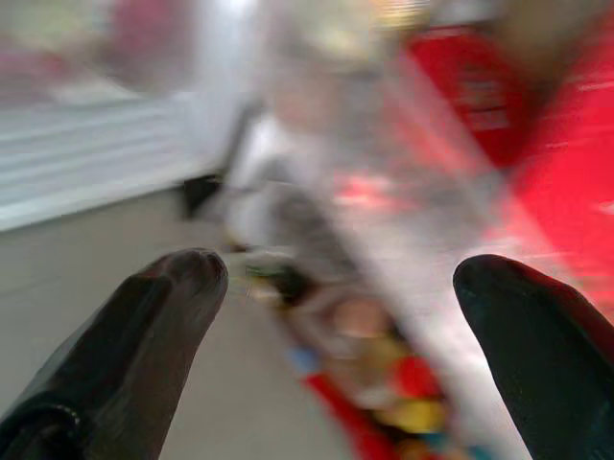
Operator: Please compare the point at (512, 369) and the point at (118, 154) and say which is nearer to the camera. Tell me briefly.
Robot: The point at (512, 369), by the look of it.
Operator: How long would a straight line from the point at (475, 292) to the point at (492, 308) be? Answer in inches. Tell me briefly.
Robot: The distance is about 0.3 inches.
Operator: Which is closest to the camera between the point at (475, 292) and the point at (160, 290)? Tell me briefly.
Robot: The point at (160, 290).
